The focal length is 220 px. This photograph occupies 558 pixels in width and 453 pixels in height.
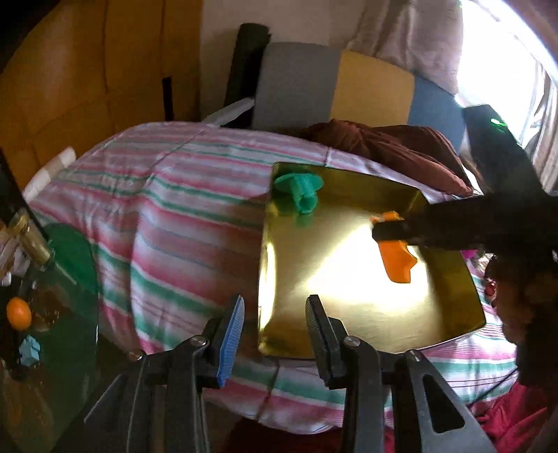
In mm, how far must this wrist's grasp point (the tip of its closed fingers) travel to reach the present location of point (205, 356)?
66

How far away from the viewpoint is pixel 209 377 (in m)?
0.062

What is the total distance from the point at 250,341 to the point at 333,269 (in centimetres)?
13.0

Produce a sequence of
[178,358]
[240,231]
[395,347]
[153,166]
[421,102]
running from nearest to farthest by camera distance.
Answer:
[178,358] < [395,347] < [240,231] < [153,166] < [421,102]

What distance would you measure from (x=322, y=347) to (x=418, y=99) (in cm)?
113.7

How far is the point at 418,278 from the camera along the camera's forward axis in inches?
9.97

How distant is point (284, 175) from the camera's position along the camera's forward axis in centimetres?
31.7

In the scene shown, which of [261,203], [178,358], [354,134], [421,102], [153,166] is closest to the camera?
[178,358]

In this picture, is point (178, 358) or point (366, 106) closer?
point (178, 358)

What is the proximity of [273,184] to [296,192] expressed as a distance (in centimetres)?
4.0

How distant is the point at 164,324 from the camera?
0.186 m

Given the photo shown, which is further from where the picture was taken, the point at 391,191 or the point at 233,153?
the point at 233,153

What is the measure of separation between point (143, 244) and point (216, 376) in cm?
23.8

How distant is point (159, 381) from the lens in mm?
60

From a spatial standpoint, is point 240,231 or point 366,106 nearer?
point 240,231

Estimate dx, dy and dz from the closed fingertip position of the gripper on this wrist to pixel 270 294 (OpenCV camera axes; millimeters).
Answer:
(-4, 22, 95)

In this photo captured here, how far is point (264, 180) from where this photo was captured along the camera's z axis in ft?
1.209

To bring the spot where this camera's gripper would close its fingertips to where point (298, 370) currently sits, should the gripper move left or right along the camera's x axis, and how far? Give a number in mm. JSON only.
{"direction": "right", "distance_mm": 22}

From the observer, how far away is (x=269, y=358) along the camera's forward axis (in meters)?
0.179

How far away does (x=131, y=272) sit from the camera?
0.206m

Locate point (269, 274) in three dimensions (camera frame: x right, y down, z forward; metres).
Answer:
(-0.006, 0.037, 0.241)

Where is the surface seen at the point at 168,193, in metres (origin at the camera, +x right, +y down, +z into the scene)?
(-0.180, -0.083, 0.327)

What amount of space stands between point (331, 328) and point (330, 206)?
27.1 cm

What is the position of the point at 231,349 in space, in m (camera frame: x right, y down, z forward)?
(-0.018, 0.045, 0.081)

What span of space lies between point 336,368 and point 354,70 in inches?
42.56

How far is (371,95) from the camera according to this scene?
736 mm

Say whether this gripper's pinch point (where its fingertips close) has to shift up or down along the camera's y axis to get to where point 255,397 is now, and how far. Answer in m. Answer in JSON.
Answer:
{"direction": "down", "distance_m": 0.105}
